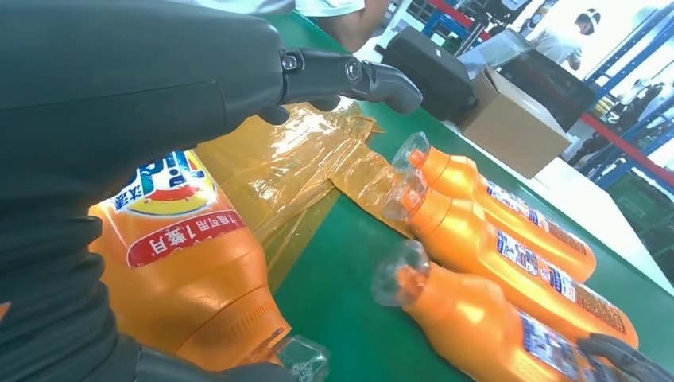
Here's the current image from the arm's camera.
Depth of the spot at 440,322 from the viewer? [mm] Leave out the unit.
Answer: 268
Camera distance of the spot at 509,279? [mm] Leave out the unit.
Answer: 334
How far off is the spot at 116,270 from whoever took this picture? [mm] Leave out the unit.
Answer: 155
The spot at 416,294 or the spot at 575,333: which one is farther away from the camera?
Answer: spot at 575,333
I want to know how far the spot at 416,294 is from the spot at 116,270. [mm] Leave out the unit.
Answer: 206
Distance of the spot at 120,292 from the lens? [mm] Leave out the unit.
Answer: 153
